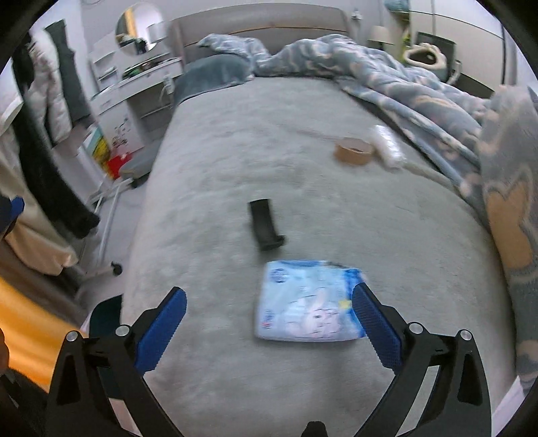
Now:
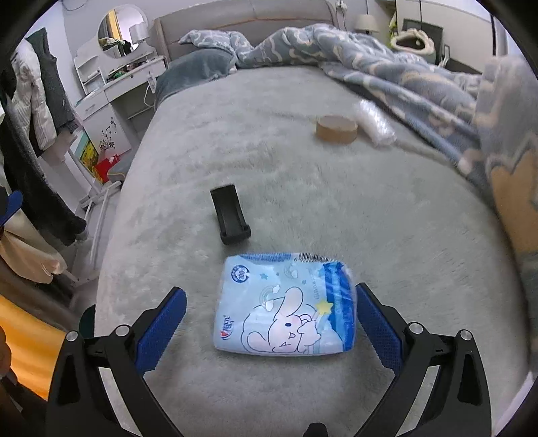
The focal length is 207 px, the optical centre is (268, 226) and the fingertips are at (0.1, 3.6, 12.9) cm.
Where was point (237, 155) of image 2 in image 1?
[265, 169]
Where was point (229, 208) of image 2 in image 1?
[265, 219]
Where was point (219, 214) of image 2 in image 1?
[256, 224]
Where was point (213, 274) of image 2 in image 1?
[250, 275]
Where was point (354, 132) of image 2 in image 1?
[369, 154]
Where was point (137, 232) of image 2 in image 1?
[171, 234]
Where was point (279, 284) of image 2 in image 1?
[310, 285]
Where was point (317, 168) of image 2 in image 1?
[338, 187]
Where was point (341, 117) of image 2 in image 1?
[358, 139]
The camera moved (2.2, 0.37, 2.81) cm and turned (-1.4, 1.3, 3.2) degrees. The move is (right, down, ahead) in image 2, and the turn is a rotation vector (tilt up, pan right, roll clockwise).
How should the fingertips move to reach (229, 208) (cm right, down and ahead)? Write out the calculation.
Same point in image 1: (265, 219)
Lens distortion: small
Corrected for the turn = (265, 219) rotated by (1.4, -1.3, -3.2) degrees = (260, 214)
Disparity in x = 260 - 229 = 31 px
Pixels from centre = 260 - 268 = -8 px
Depth = (focal length × move right - pixels from centre × move ahead) / disparity = (207 × 2.2 - (-8) × 2.81) / 31 = (455.4 - (-22.48)) / 31 = 477.88 / 31 = 15.4 cm
Right of the camera = (x - centre x) × depth / focal length = (229 - 268) × 15.4 / 207 = -2.9 cm
Down from the camera = (y - centre y) × depth / focal length = (208 - 226) × 15.4 / 207 = -1.3 cm
Offset = (right, down, depth) - fingertips = (-2.9, -1.3, 15.4) - (0.1, 3.6, 12.9) = (-3.0, -4.9, 2.5) cm
Between the fingers? no
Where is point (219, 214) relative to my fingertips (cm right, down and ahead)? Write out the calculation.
Same point in image 1: (256, 224)
Lens distortion: small
Corrected for the turn = (256, 224) rotated by (1.4, -1.3, -3.2) degrees = (251, 220)
Disparity in x = 251 - 219 = 32 px
Pixels from centre = 251 - 268 = -17 px
Depth = (focal length × move right - pixels from centre × move ahead) / disparity = (207 × 2.2 - (-17) × 2.81) / 32 = (455.4 - (-47.77)) / 32 = 503.17 / 32 = 15.7 cm
Right of the camera = (x - centre x) × depth / focal length = (219 - 268) × 15.7 / 207 = -3.7 cm
Down from the camera = (y - centre y) × depth / focal length = (214 - 226) × 15.7 / 207 = -0.9 cm
Offset = (right, down, depth) - fingertips = (-3.7, -0.9, 15.7) - (0.1, 3.6, 12.9) = (-3.8, -4.5, 2.8) cm
Between the fingers? no
